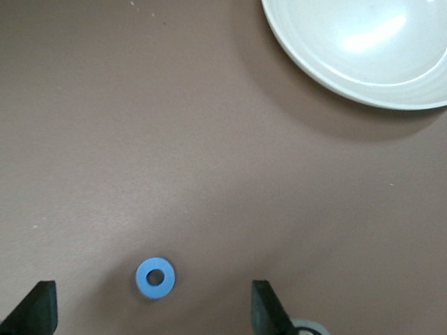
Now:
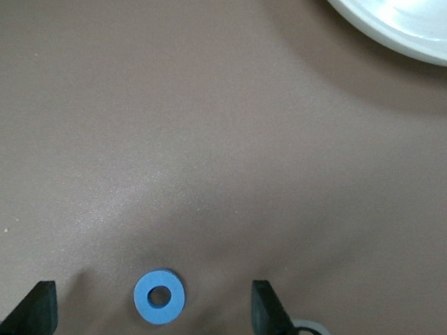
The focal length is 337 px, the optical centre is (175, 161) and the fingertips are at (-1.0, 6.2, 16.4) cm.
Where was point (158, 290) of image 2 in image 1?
[155, 273]
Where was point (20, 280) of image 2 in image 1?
[46, 265]
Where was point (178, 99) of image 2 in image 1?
[171, 126]
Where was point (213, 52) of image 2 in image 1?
[199, 88]
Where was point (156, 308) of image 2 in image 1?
[153, 286]
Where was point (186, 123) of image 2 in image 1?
[177, 144]
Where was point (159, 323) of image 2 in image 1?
[155, 297]
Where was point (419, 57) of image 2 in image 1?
[351, 98]
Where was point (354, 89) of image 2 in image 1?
[306, 120]
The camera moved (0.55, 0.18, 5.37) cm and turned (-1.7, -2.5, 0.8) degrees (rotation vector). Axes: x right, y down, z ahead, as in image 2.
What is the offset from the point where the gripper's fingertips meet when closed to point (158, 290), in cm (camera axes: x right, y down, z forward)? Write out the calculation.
Same point in image 1: (155, 273)
Lens distortion: small
Without the rotation = (155, 273) rotated by (1.7, 2.5, -0.8) degrees = (171, 262)
Disparity in y = 262 - 290 = -28 px
Pixels from centre = 262 - 161 = 101 px
Depth = (focal length × move down - pixels from centre × move ahead) / disparity = (337 × 0.18 - 101 × 5.37) / (-28) = (60.66 - 542.37) / (-28) = -481.71 / (-28) = 17.2 cm
Right of the camera = (x - centre x) × depth / focal length = (158 - 175) × 17.2 / 337 = -0.9 cm
Down from the camera = (y - centre y) × depth / focal length = (290 - 161) × 17.2 / 337 = 6.6 cm
From the fingertips = (right, down, depth) - fingertips = (-0.9, 6.6, 17.2) - (-1.0, 6.2, 16.4) = (0.1, 0.4, 0.8) cm
Between the fingers? maybe
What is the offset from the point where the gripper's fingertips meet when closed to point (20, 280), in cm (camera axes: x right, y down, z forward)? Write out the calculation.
Same point in image 1: (46, 265)
Lens distortion: small
Without the rotation = (46, 265) rotated by (1.7, 2.5, -0.8) degrees = (65, 254)
Disparity in x = 65 - 20 = 45 px
Pixels from centre = 65 - 175 = -110 px
Depth = (focal length × move right - pixels from centre × move ahead) / disparity = (337 × 0.55 - (-110) × 5.37) / 45 = (185.35 - (-590.7)) / 45 = 776.05 / 45 = 17.2 cm
Right of the camera = (x - centre x) × depth / focal length = (20 - 175) × 17.2 / 337 = -7.9 cm
Down from the camera = (y - centre y) × depth / focal length = (280 - 161) × 17.2 / 337 = 6.1 cm
From the fingertips = (right, down, depth) - fingertips = (-7.9, 6.1, 17.2) - (-1.0, 6.2, 16.4) = (-6.9, -0.1, 0.8) cm
Between the fingers? no
